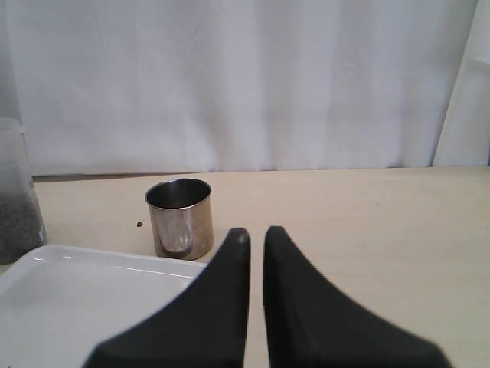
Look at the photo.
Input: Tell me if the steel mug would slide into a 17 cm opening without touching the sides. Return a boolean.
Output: True
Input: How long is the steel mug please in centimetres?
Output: 10.9
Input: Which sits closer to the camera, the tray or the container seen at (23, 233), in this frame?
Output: tray
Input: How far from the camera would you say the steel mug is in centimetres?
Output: 52.2
